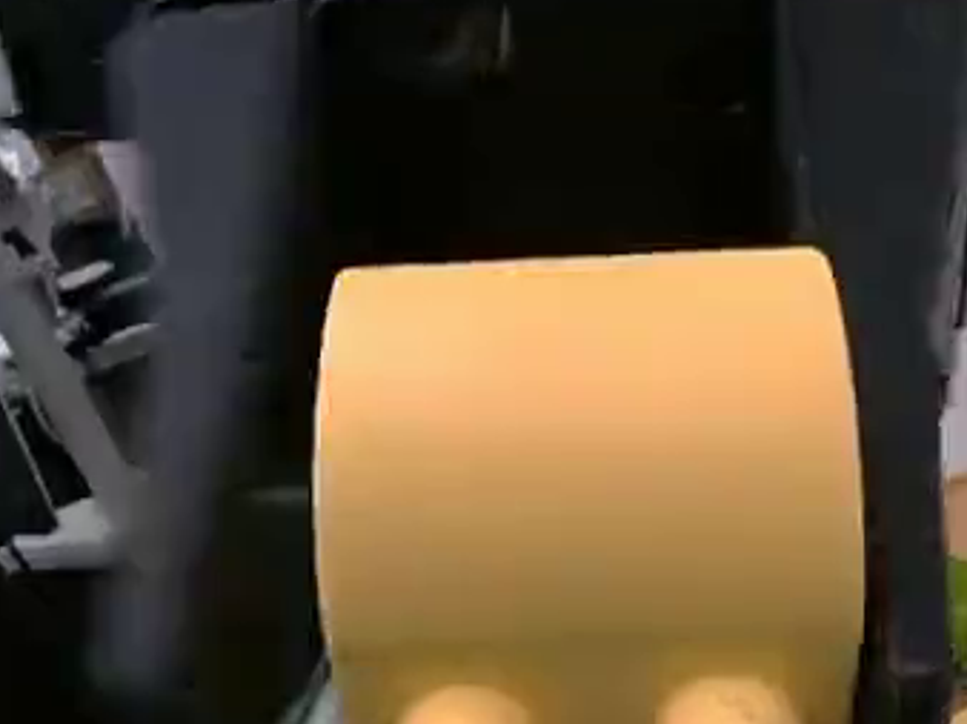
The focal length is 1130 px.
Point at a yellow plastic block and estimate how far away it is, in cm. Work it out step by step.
Pixel: (590, 462)
Edges: (326, 632), (858, 607)
Apparent size = √((858 − 326)² + (632 − 607)²) = 533 px
Physical size ≈ 3.1 cm
Depth = focal length × physical size / apparent size = 1130 × 3.1 / 533 = 6.6 cm
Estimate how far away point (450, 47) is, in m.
0.118
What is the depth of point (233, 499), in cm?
7.7
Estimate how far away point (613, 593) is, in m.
0.064
